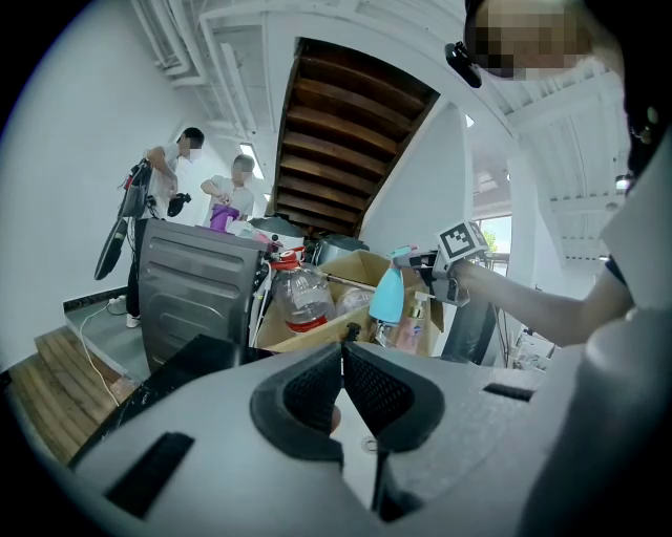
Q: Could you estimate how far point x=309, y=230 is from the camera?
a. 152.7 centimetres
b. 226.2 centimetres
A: b. 226.2 centimetres
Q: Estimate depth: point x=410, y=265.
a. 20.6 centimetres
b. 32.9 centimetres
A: b. 32.9 centimetres
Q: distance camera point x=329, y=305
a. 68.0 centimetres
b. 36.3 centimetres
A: a. 68.0 centimetres
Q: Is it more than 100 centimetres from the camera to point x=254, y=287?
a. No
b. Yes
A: a. No
